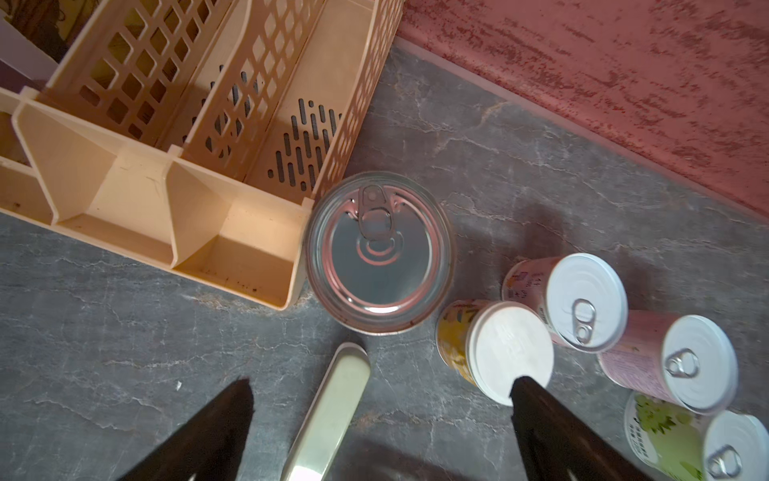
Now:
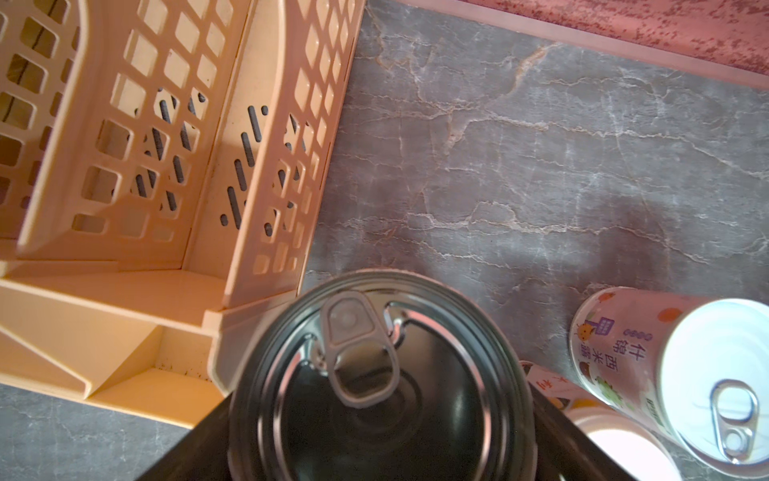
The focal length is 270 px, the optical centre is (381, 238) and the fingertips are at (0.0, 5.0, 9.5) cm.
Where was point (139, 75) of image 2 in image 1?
[253, 60]
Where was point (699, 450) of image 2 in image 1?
[565, 337]
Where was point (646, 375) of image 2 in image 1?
[540, 293]
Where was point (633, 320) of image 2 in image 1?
[537, 269]
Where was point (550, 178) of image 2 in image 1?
[498, 185]
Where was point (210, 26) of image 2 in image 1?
[289, 40]
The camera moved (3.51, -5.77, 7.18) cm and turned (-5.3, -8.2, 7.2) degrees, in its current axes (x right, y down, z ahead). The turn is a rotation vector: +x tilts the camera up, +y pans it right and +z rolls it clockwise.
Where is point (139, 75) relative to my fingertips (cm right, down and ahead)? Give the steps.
In image 1: (253, 60)
Lens distortion: small
Without the rotation = (253, 60) rotated by (5.3, 8.2, -7.2) degrees = (269, 50)
Parallax in x = 269 - 139 = 130 px
Pixels from centre = 269 - 381 = -112 px
Depth = (focal length * move right - pixels from centre * move ahead) / parallax = (270 * 3.51 - (-112) * 7.18) / 130 = (947.7 - (-804.16)) / 130 = 1751.86 / 130 = 13.5 cm
Right of the camera ~ -12.2 cm
Down from the camera ~ -7.6 cm
Offset = (right, down, depth) - fingertips = (-12.2, -7.6, 13.5) - (0.0, 5.0, 9.5) = (-12.2, -12.6, 4.0) cm
Between the fingers? no
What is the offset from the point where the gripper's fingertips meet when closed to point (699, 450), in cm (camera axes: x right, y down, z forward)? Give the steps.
In image 1: (565, 337)
Lens distortion: small
Without the rotation = (565, 337) rotated by (5.3, 8.2, -7.2) degrees = (633, 291)
Parallax in y = 291 - 450 = -159 px
Pixels from centre = 291 - 238 = 53 px
Depth = (focal length * move down - pixels from centre * move ahead) / parallax = (270 * (-5.77) - 53 * 7.18) / (-159) = (-1557.9 - 380.54) / (-159) = -1938.44 / (-159) = 12.2 cm
Right of the camera ~ 14.4 cm
Down from the camera ~ 9.0 cm
Offset = (right, down, depth) - fingertips = (14.4, 9.0, 12.2) - (0.0, 5.0, 9.5) = (14.4, 4.0, 2.7) cm
Between the fingers? no
